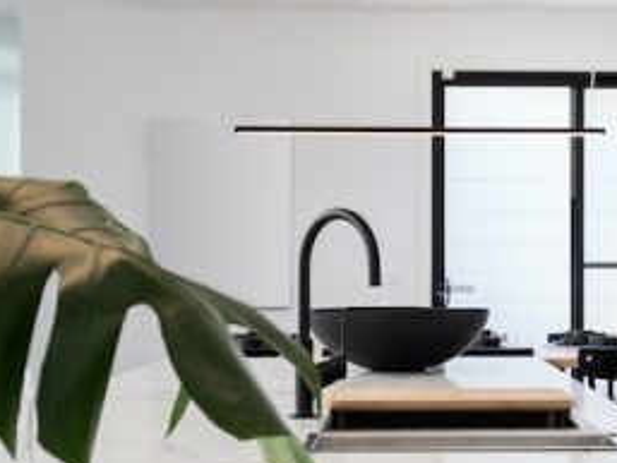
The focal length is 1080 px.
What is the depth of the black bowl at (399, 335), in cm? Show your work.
Opposite edges: (310, 328), (484, 328)
Physical span ≈ 34.2 cm
Span in pixels = 484 - 310 = 174 px
Depth = focal length × physical span / span in pixels = 1080 × 34.2 / 174 = 212.3 cm
